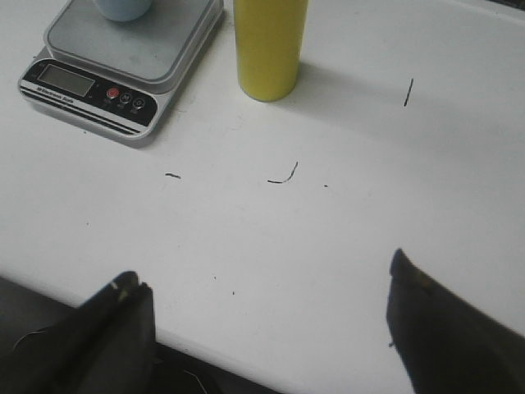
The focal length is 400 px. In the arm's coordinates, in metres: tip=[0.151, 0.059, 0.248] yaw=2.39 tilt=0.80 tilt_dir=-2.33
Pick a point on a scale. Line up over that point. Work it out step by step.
Scale: pixel (104, 75)
Where the gripper would land: (268, 351)
Offset right in the image ≈ -0.158 m
Offset up in the image ≈ 0.254 m
Image right, in the arm's axes = (cos(yaw), sin(yaw)) = (cos(2.39), sin(2.39)) = (-0.731, 0.683)
Image up, in the arm's axes = (-sin(yaw), cos(yaw)) = (-0.683, -0.731)
Move = offset right * image right + offset up * image up = -0.158 * (-0.731, 0.683) + 0.254 * (-0.683, -0.731) = (-0.058, -0.294) m
Target = tip + move = (0.151, 0.059) + (-0.058, -0.294) = (0.093, -0.235) m
Distance to move = sqrt((-0.058)^2 + (-0.294)^2) = 0.300 m
Already lined up (within 0.02 m)? 0.300 >= 0.02, so no
